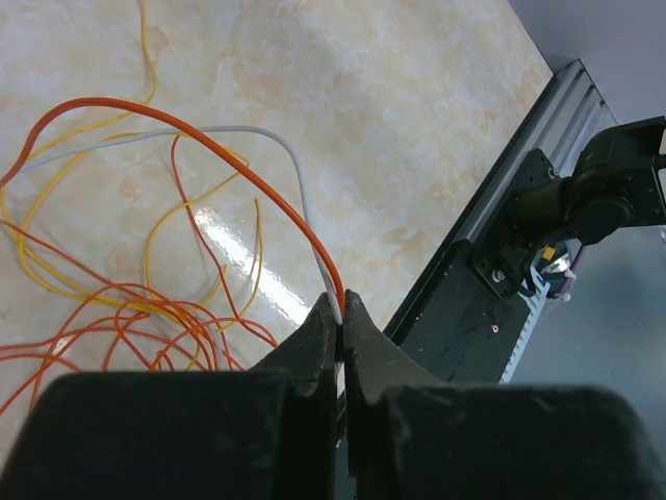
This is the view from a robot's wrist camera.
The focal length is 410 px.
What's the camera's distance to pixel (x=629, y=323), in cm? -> 53.7 centimeters
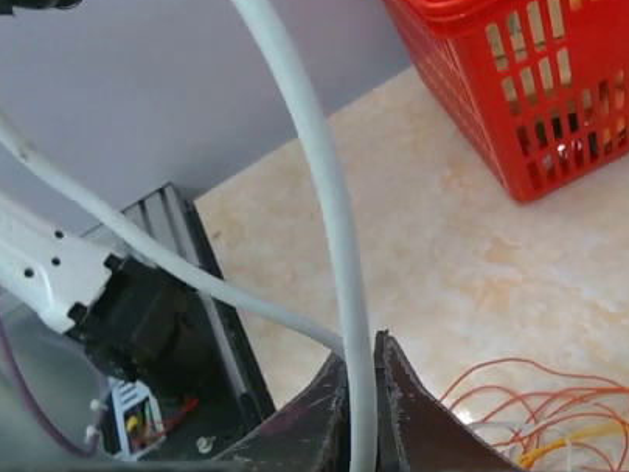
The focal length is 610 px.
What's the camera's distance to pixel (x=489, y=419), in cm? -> 44.3 centimeters
